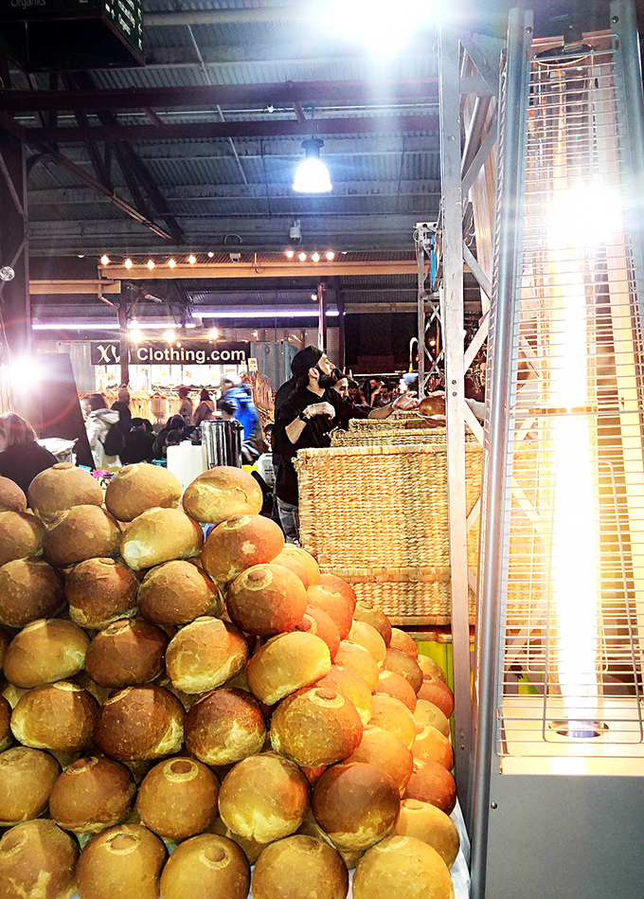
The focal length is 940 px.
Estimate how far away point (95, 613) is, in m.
2.33
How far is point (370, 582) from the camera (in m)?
3.04
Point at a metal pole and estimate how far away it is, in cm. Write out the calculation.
Pixel: (453, 386)
Edges: (441, 27), (464, 800)
Size in pixels = sqrt((464 - 441)^2 + (800 - 27)^2) = 773 px
Real size ≈ 227.2 cm
Depth = focal length * real size / size in pixels = 940 * 227.2 / 773 = 276.3 cm
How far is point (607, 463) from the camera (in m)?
2.29
